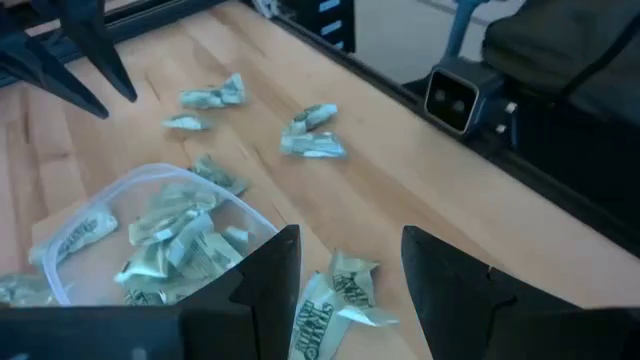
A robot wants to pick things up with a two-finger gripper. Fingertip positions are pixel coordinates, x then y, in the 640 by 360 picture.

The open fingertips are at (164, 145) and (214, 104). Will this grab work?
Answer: No

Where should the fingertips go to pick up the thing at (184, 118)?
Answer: [[181, 111], [187, 144]]

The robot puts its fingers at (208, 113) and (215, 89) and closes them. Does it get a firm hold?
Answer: Yes

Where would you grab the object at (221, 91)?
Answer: [[231, 117], [247, 76]]

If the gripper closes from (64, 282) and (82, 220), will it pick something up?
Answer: No

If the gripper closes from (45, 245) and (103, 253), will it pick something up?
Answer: No

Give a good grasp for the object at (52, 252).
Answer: [[42, 257], [94, 235]]

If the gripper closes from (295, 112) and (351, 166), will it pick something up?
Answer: Yes

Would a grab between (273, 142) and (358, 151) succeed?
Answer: Yes

